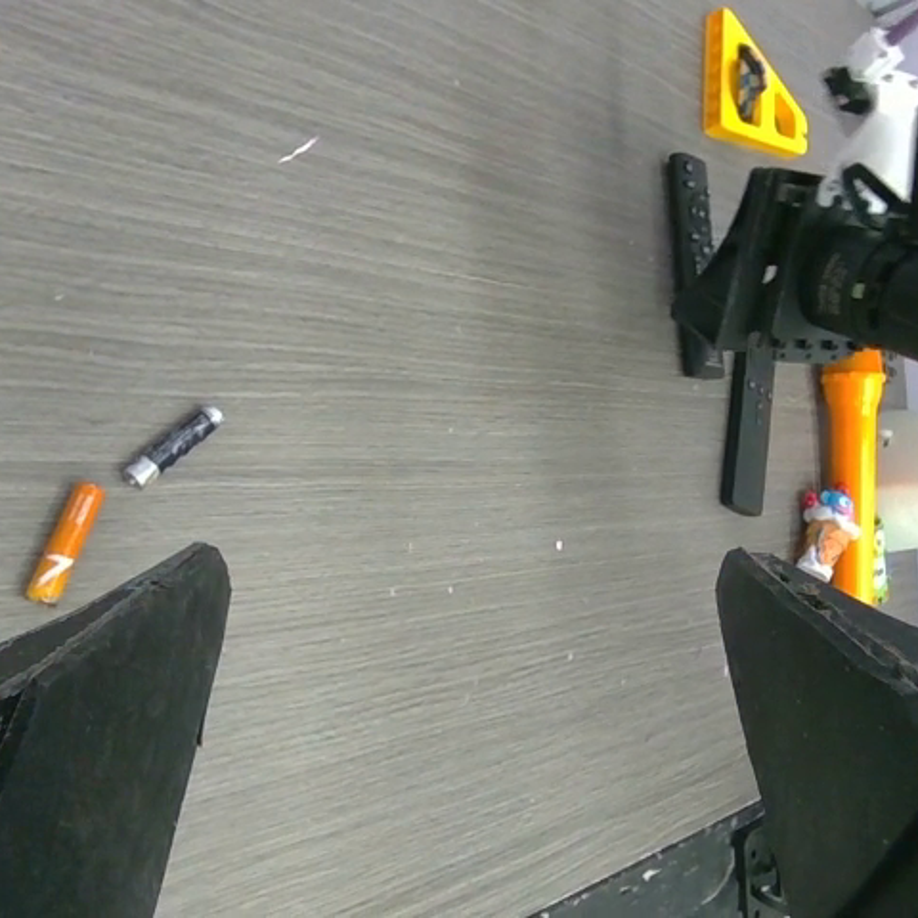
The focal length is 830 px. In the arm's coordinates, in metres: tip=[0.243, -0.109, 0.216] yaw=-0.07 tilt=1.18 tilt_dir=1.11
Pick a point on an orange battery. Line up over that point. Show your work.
Orange battery: pixel (77, 517)
Going straight down, the gripper lands at: (107, 574)
Error right in the image: about -0.014 m
Error up in the image: about 0.019 m
Image right, in the arm's axes = (cos(yaw), sin(yaw)) = (cos(-0.07), sin(-0.07)) = (0.998, -0.070)
Image up, in the arm's axes = (-sin(yaw), cos(yaw)) = (0.070, 0.998)
Move = error right * image right + error up * image up = -0.014 * (0.998, -0.070) + 0.019 * (0.070, 0.998) = (-0.013, 0.020) m
New position = tip + move = (0.243, -0.109) + (-0.013, 0.020) = (0.230, -0.089) m
Length of the move = sqrt((-0.013)^2 + 0.020^2) = 0.024 m
Lined up to begin with (within 0.02 m)? 0.024 >= 0.02, so no
